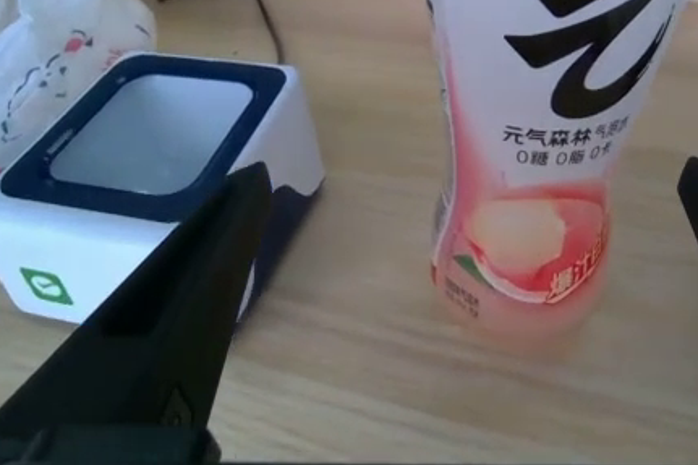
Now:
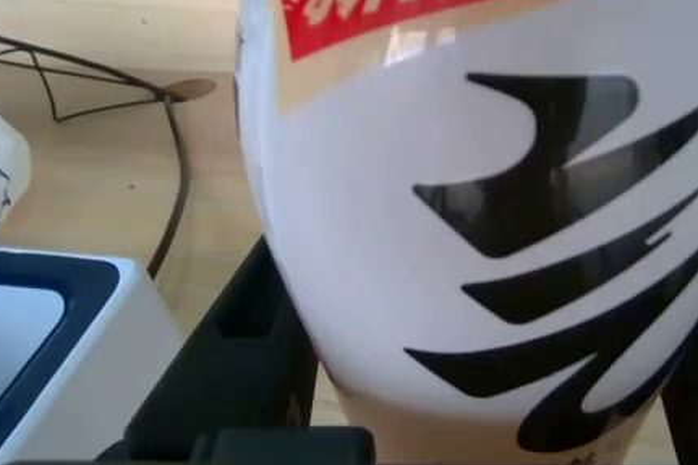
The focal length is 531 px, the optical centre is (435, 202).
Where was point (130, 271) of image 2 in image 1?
[293, 73]
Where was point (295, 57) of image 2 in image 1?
out of view
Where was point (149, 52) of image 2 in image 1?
out of view
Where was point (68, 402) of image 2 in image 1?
[264, 147]
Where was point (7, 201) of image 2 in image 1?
hidden
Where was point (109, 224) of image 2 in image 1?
hidden
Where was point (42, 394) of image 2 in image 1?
[252, 137]
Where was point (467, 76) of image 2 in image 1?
out of view
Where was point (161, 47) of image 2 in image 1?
out of view
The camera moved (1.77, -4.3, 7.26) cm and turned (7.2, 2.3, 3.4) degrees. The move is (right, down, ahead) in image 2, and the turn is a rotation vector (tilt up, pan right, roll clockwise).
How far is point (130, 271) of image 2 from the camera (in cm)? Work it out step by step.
In image 1: (293, 73)
Lens distortion: small
With the camera's turn undone = (293, 73) rotated by (-7.2, -2.3, -3.4) degrees = (268, 150)
Shift in x = 268 − 130 = 138 px
Pixels from centre = 268 − 435 = -167 px
Depth = (focal length × move right − pixels from centre × move ahead) / shift = (531 × 1.77 − (-167) × 7.26) / 138 = (939.87 − (-1212.42)) / 138 = 2152.29 / 138 = 15.6 cm
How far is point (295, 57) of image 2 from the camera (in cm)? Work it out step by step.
In image 1: out of view, so can't triangulate
Estimated depth ≈ 5.8 cm
